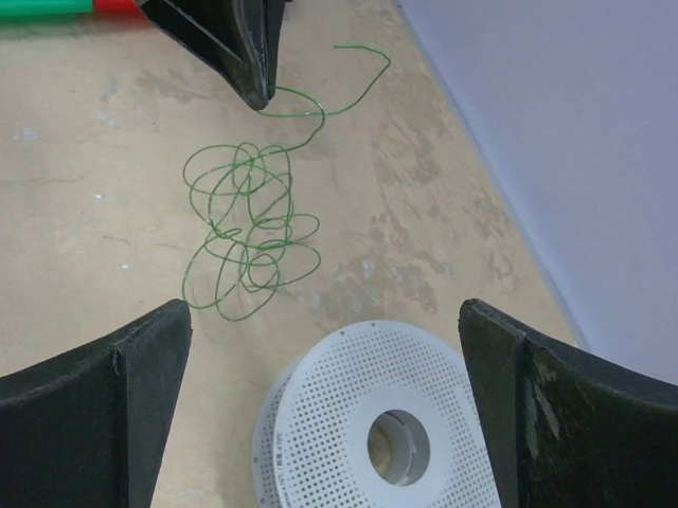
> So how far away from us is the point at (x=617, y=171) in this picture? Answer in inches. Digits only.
20.9
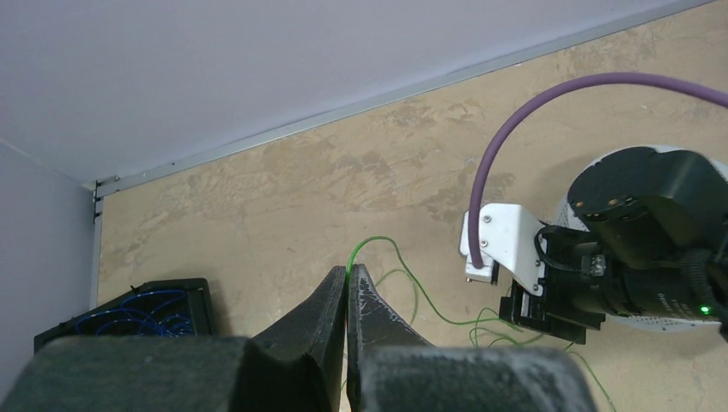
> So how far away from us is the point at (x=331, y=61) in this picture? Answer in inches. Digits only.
21.1
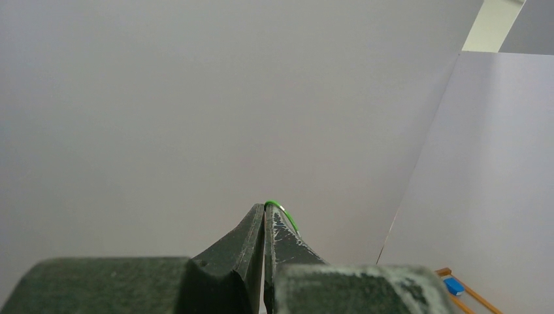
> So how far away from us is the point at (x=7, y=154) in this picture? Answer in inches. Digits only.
18.7
